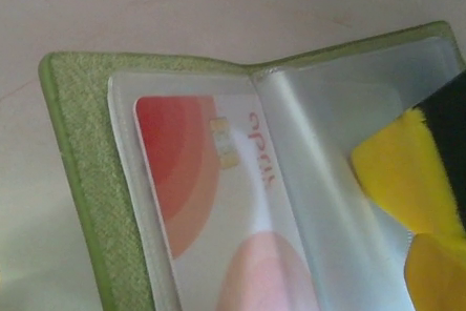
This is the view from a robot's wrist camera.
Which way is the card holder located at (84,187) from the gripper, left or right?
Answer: left
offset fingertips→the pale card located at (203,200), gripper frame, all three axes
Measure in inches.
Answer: 0.0 right, 0.9 up, 0.3 back
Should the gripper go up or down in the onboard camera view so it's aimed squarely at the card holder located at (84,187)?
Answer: up
